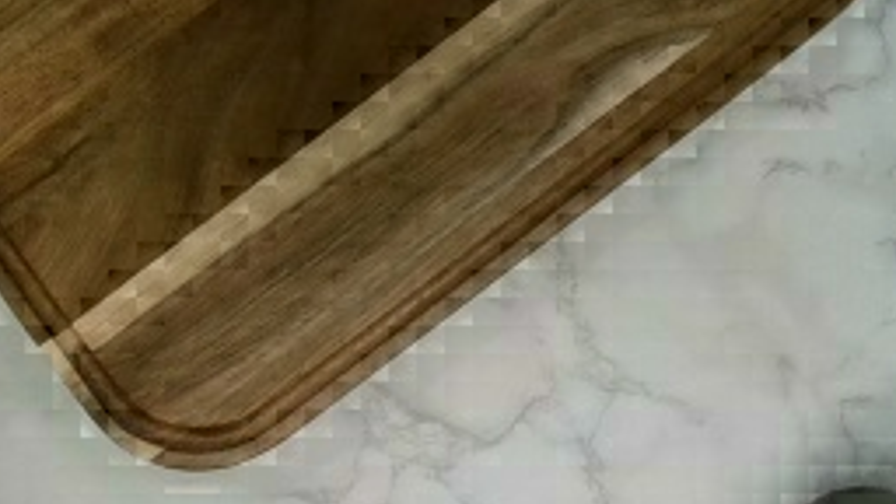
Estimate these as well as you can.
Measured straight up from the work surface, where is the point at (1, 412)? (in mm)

The point at (1, 412) is 0 mm above the work surface.

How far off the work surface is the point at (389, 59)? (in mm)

Measured up from the work surface, the point at (389, 59) is at 15 mm.

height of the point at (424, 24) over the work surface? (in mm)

The point at (424, 24) is 15 mm above the work surface.

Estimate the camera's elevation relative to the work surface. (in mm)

The lens's height over the work surface is 450 mm.

